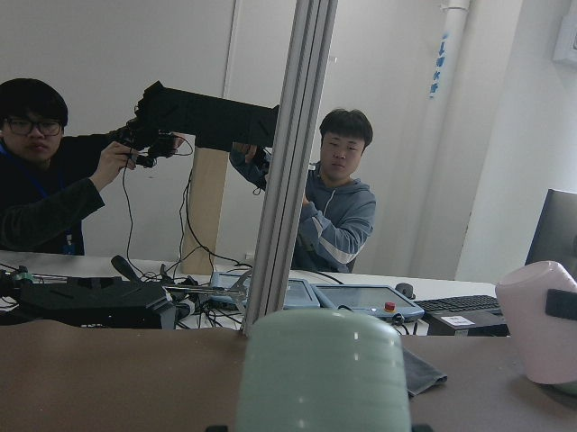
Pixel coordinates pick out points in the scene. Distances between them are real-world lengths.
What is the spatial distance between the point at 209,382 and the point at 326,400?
530 mm

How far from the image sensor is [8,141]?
121.2 cm

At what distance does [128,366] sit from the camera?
0.596 m

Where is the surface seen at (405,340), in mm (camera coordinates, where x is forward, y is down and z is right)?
(840, 245, 233)

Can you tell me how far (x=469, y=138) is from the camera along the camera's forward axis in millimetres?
2397

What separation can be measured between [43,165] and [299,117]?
3.240 ft

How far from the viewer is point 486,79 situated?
7.633 ft

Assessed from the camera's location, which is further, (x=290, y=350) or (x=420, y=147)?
(x=420, y=147)

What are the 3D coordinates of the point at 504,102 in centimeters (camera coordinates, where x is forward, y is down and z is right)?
(227.2, -63.3, 116.9)

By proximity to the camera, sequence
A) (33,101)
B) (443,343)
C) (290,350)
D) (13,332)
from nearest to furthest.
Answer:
(290,350)
(13,332)
(443,343)
(33,101)

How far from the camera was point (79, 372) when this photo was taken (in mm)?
563

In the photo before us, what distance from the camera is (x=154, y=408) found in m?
0.518

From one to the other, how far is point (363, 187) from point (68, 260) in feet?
3.468

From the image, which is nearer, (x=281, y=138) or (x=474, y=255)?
(x=281, y=138)

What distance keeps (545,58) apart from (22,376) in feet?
8.920

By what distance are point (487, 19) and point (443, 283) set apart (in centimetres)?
164.1

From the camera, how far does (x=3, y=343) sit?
598 mm

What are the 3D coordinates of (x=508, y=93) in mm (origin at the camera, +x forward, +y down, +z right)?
(2271, -682, 1193)

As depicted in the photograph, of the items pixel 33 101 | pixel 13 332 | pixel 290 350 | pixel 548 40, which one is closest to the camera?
pixel 290 350

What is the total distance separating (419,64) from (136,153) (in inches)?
82.88

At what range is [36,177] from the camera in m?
1.278

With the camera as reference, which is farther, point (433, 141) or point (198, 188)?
point (433, 141)

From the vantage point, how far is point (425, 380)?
684 millimetres
